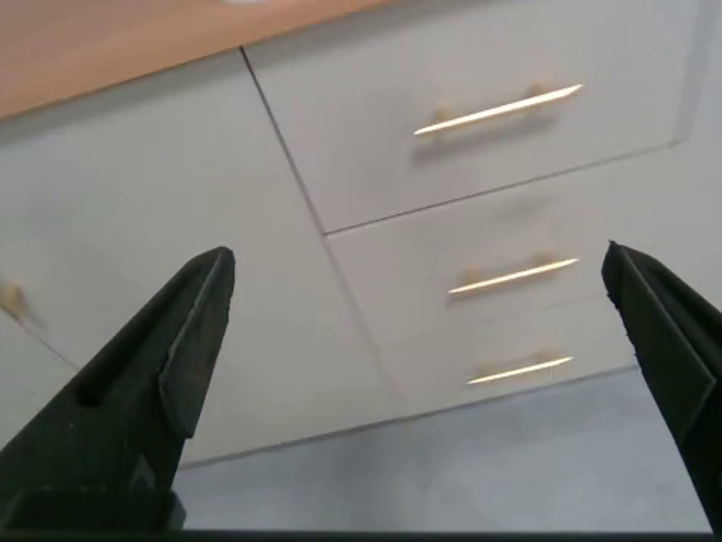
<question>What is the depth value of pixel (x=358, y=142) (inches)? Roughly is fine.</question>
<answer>18 inches.</answer>
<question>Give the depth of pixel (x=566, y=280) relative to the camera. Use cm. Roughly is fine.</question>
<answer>64 centimeters.</answer>
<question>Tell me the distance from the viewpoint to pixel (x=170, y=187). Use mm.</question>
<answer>482 millimeters.</answer>
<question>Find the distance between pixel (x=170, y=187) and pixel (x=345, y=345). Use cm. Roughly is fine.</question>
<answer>32 centimeters.</answer>
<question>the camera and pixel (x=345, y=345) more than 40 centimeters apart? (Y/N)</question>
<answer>Y.</answer>
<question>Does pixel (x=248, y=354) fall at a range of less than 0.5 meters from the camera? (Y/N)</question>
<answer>N.</answer>
